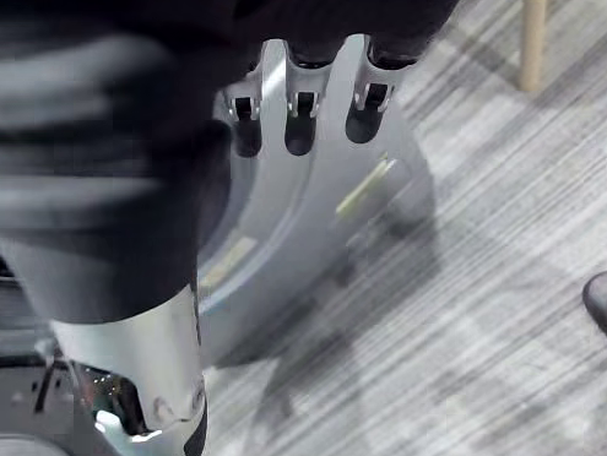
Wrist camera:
**Can you tell how far the surface at (548,103) is from the camera? Report lengths in millimetres. Return JSON.**
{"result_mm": 549}

**Which one is more distant from the lens: the surface at (540,220) or the surface at (427,102)? Return JSON.**
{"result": "surface at (427,102)"}

**distance camera the surface at (42,308)
Report lengths in millimetres. Return JSON.**
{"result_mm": 54}

